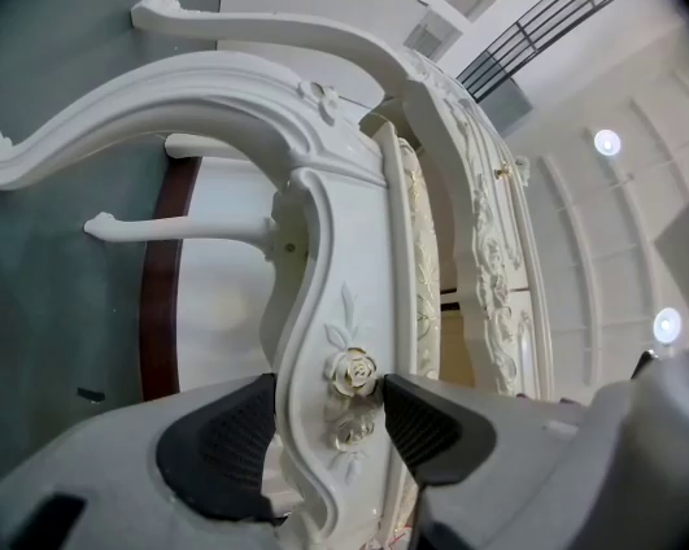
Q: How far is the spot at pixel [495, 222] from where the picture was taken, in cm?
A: approximately 24.0 cm
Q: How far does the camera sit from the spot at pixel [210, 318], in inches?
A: approximately 16.2 in
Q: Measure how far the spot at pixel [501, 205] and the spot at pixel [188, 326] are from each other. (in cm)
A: approximately 68.4 cm
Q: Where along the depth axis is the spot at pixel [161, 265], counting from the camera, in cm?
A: approximately 36.4 cm
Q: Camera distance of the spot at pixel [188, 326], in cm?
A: approximately 38.1 cm
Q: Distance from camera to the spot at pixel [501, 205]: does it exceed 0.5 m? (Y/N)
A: N
